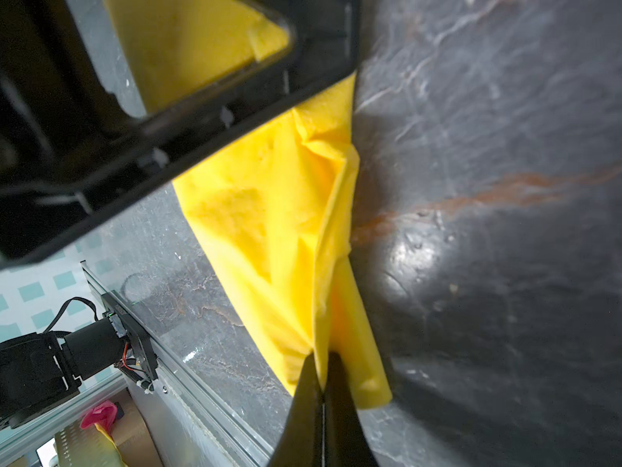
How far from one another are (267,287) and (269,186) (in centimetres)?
3.7

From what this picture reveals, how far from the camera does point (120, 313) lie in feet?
1.30

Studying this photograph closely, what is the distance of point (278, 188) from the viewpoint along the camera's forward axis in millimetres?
84

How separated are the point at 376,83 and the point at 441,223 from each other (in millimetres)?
35

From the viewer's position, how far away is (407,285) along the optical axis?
73mm

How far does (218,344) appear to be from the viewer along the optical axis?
0.19 meters

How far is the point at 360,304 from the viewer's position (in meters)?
0.09

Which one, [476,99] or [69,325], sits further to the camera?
[69,325]

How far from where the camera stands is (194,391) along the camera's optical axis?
0.27 metres

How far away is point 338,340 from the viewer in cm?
8.7

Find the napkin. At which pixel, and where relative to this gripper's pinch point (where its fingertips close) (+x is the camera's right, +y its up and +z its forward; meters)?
(273, 226), offset (-0.017, 0.049, -0.006)

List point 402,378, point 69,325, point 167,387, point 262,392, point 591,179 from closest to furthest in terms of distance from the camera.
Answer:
point 591,179, point 402,378, point 262,392, point 167,387, point 69,325

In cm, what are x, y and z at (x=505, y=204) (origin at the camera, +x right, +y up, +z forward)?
(4.0, 0.6, 5.2)

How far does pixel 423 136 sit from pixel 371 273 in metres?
0.04

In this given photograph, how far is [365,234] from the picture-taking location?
7.7 cm

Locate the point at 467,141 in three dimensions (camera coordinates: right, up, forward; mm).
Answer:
(33, 18, 53)

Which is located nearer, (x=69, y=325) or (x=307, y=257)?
(x=307, y=257)
